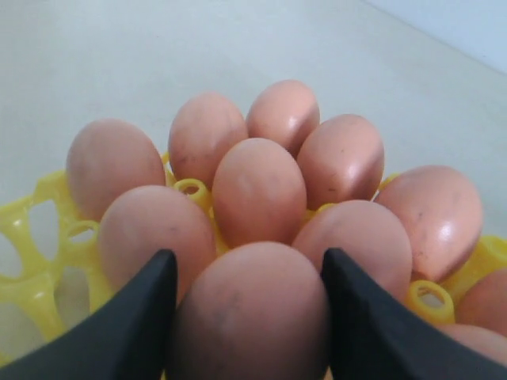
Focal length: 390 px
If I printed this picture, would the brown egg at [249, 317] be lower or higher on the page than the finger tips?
Lower.
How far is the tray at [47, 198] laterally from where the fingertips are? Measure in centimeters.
Left by 9.6 centimeters.
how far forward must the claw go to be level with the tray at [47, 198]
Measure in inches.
Around 2.8 inches.
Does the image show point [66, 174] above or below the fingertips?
Above.
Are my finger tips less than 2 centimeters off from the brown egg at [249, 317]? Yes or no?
No.
